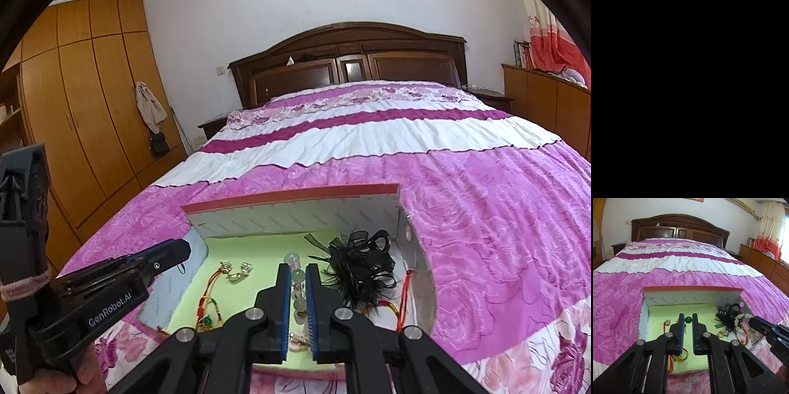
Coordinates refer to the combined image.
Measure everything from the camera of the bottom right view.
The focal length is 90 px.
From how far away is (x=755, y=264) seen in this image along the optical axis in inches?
60.00

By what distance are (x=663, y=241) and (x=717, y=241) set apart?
1138mm

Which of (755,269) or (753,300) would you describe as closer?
(753,300)

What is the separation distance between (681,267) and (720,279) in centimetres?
21.9

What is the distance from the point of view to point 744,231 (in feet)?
5.396

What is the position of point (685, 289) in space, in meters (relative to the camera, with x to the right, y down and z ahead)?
(-0.012, -0.014, 0.207)

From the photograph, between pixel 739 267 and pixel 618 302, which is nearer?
pixel 618 302

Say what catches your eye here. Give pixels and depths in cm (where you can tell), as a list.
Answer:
- green bead (688, 319): 12.5 cm
- low cabinet (779, 270)
- dark wooden headboard (680, 228): 139.0 cm
- open box (689, 298): 23.2 cm

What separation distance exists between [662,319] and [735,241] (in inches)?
95.56

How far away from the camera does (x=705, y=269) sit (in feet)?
1.725

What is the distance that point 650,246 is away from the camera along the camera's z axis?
3.079ft

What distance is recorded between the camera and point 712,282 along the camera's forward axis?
1.310ft

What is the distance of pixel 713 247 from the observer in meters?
1.368

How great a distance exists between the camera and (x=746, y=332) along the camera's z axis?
21.9 cm

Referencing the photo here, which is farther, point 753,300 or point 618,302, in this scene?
point 753,300

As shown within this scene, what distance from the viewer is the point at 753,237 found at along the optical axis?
175.2 cm

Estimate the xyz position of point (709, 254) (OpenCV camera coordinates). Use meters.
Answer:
(0.210, -0.459, 0.938)
